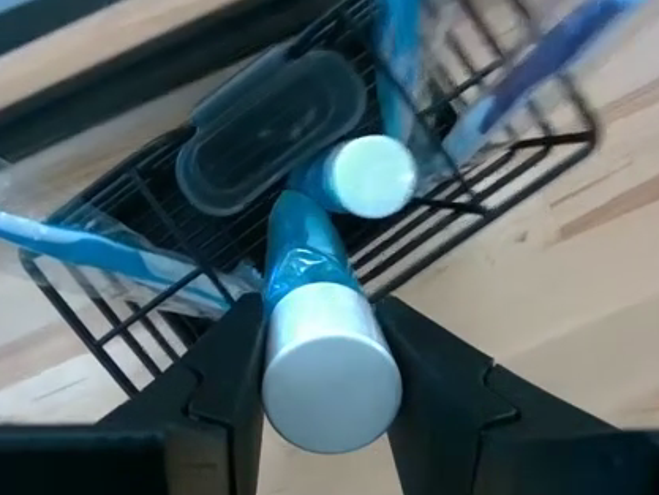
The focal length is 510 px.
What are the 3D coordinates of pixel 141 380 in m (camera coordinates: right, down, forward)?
(-0.092, 0.065, 0.243)

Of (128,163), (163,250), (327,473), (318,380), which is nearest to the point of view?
(318,380)

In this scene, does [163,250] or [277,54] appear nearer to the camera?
[277,54]

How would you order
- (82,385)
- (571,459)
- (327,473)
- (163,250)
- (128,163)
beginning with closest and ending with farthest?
(571,459) < (128,163) < (163,250) < (82,385) < (327,473)

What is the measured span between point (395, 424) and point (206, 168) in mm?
88

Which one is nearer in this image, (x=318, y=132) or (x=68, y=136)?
(x=318, y=132)

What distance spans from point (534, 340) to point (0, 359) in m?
0.264

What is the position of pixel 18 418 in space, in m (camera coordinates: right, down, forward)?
(-0.154, 0.085, 0.238)

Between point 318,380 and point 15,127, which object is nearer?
point 318,380

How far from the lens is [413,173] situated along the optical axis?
144 millimetres

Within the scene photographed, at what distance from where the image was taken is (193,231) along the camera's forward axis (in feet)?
0.524

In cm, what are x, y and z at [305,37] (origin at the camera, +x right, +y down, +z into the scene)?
(-0.7, -5.8, 14.0)

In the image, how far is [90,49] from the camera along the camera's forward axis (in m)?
0.215

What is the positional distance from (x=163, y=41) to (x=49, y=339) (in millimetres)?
150

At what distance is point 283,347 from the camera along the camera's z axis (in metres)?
0.081

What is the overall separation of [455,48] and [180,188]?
0.527 feet

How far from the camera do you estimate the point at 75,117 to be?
220 mm

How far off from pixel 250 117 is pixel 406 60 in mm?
46

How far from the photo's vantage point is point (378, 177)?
14.3cm

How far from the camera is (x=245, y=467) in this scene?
0.237ft

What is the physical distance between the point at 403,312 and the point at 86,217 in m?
0.091

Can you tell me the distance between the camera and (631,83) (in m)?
0.258

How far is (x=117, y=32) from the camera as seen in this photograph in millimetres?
215
